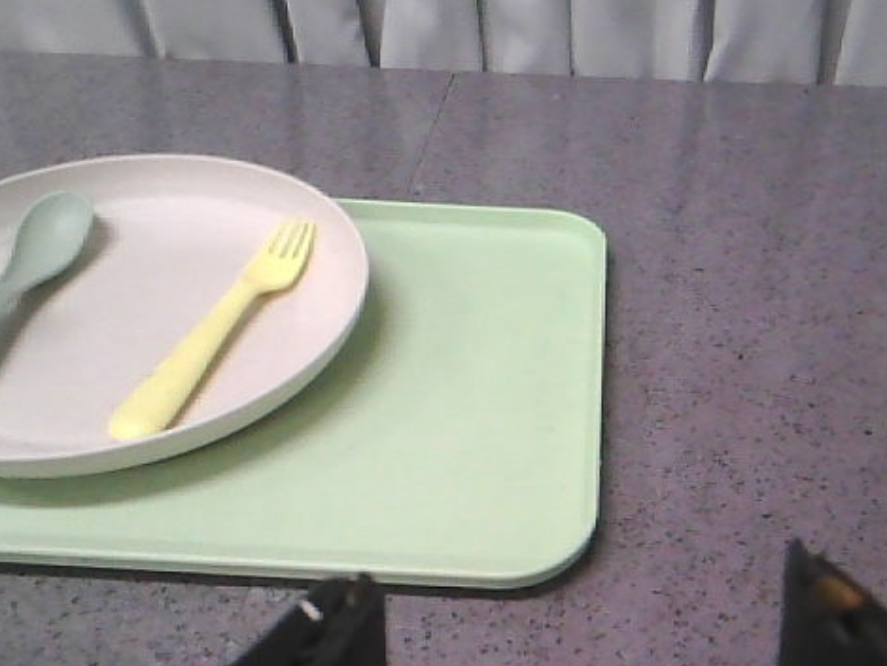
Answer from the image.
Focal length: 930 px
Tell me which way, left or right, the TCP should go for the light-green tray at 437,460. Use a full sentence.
With the gripper as reference, the light-green tray at 437,460 sits to the left.
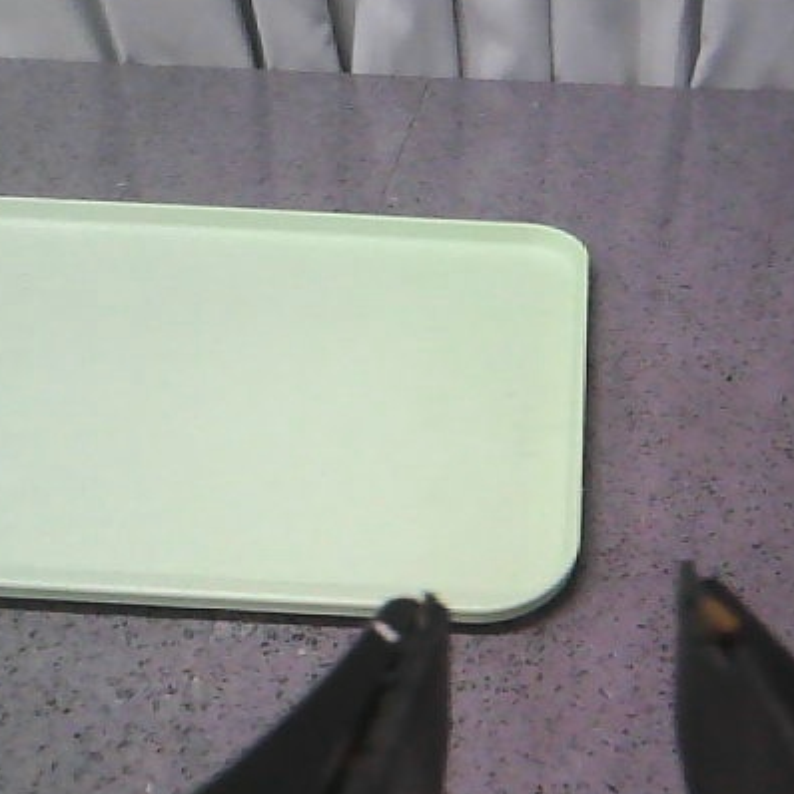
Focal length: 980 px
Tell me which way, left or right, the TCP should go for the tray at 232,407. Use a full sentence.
With the gripper as reference, the tray at 232,407 sits to the left.
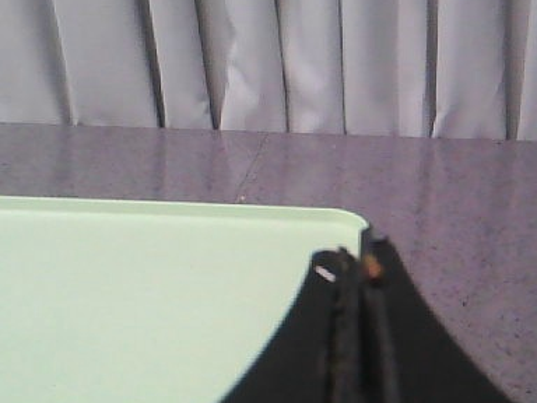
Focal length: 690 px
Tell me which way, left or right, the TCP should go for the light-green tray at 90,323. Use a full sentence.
With the gripper as reference, the light-green tray at 90,323 sits to the left.
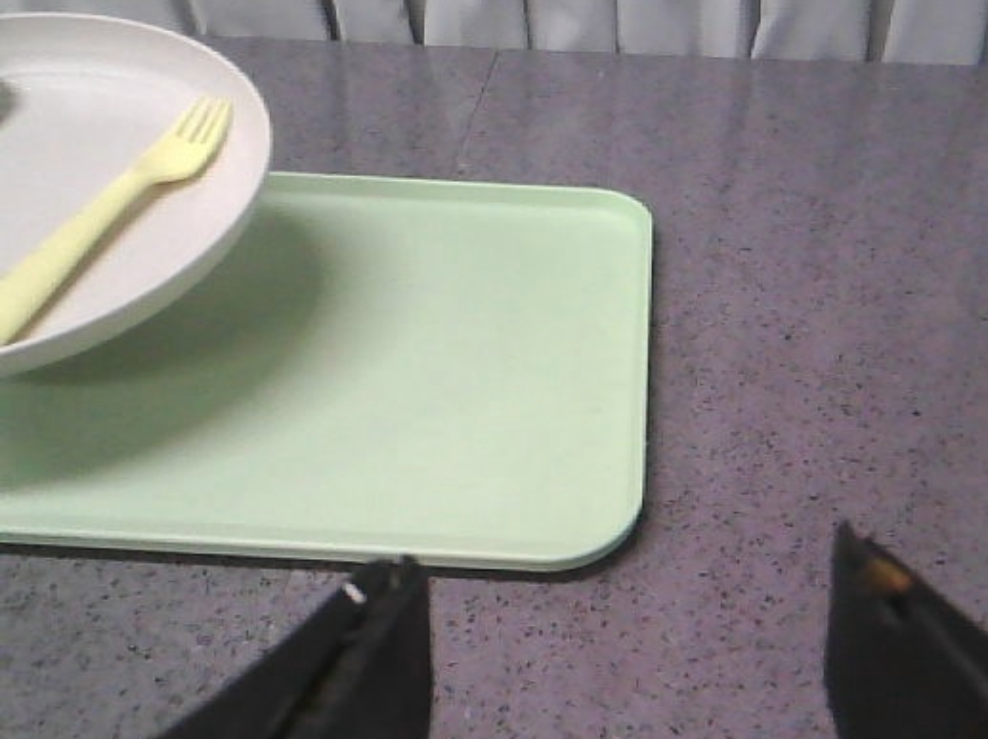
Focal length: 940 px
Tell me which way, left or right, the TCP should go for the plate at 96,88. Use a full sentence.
With the gripper as reference, the plate at 96,88 sits to the left.
